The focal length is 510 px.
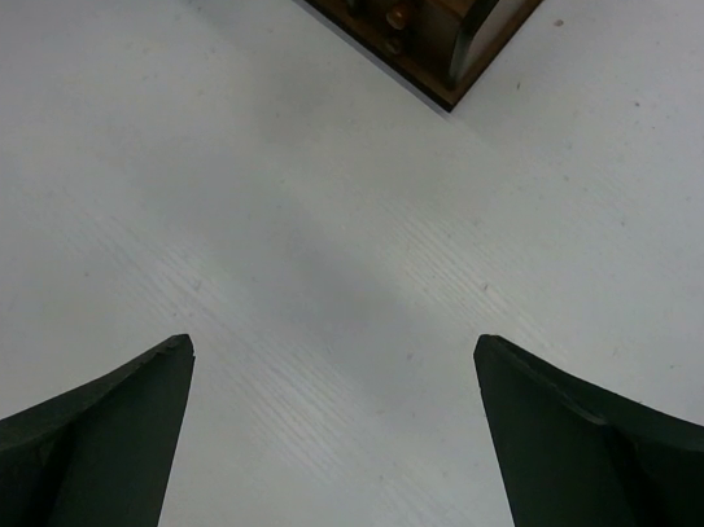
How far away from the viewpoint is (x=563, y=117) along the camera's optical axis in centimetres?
32.1

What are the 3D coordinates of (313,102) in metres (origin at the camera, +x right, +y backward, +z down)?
(-0.025, -0.332, -0.105)

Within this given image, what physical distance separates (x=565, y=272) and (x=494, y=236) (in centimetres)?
4.9

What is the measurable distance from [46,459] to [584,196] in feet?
1.041

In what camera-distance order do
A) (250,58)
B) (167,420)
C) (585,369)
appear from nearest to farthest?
1. (167,420)
2. (585,369)
3. (250,58)

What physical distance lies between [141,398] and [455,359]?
0.239 meters

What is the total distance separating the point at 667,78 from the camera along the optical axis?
318mm

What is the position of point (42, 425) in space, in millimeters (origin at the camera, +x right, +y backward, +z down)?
(-51, -82, 27)

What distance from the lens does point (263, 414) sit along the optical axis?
32.6 cm

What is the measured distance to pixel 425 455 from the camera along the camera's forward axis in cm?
31.8

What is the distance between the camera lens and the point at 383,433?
0.321m

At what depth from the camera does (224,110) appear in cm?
33.6

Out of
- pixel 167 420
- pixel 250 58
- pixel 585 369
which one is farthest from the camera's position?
pixel 250 58

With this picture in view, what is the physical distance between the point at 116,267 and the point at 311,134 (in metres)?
0.158

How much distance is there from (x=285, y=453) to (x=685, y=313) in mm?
261

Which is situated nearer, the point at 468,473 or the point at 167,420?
the point at 167,420

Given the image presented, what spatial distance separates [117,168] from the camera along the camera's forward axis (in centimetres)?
33.9

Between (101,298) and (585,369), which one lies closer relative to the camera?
(585,369)

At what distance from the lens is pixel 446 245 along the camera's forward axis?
32.2cm

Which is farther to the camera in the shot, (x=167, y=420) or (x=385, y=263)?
(x=385, y=263)

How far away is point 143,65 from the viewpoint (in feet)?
1.118

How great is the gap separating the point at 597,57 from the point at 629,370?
19.6cm

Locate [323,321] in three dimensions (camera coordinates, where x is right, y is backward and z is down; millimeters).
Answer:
(-18, -326, 37)
